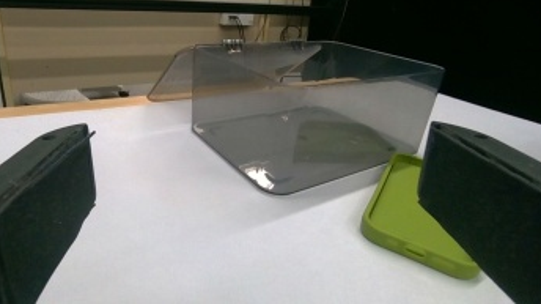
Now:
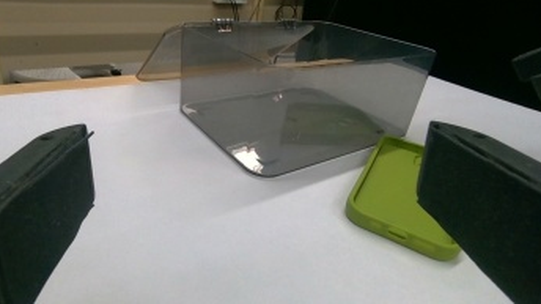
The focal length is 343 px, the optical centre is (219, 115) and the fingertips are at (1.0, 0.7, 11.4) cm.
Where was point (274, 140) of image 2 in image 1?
[287, 159]
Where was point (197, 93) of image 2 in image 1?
[208, 113]
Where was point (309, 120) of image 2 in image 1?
[320, 138]
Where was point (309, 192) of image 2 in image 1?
[323, 210]
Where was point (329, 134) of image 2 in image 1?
[341, 152]
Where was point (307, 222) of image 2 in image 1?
[323, 240]
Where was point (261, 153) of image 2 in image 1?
[274, 171]
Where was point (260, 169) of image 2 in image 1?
[273, 187]
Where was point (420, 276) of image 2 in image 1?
[442, 295]
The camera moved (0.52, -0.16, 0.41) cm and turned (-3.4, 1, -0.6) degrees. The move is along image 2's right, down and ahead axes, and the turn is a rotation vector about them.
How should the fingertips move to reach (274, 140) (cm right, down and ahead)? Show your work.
Same point in image 1: (287, 159)
Lens distortion: small
Without the rotation = (287, 159) rotated by (3.4, -1, 0.6) degrees = (280, 139)
Parallax in x = 280 - 274 = 6 px, too small to triangulate
Depth ≈ 27.4 cm
Right of the camera = (x - centre x) · depth / focal length = (274 - 219) · 27.4 / 343 = 4.4 cm
Down from the camera = (y - centre y) · depth / focal length = (140 - 115) · 27.4 / 343 = 2.0 cm
From the fingertips = (right, down, depth) - fingertips = (4.4, 2.0, 27.4) - (1.0, 0.7, 11.4) = (3.4, 1.3, 16.0) cm
Would closing now pinch that exact spot? no
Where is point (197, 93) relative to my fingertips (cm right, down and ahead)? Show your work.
Same point in image 1: (208, 113)
Lens distortion: small
Without the rotation = (208, 113) rotated by (3.4, -1, 0.6) degrees = (202, 92)
Parallax in x = 202 - 197 = 5 px, too small to triangulate
Depth ≈ 35.0 cm
Right of the camera = (x - centre x) · depth / focal length = (197 - 219) · 35.0 / 343 = -2.2 cm
Down from the camera = (y - centre y) · depth / focal length = (93 - 115) · 35.0 / 343 = -2.2 cm
From the fingertips = (right, down, depth) - fingertips = (-2.2, -2.2, 35.0) - (1.0, 0.7, 11.4) = (-3.2, -2.9, 23.6) cm
Would closing now pinch that exact spot? no
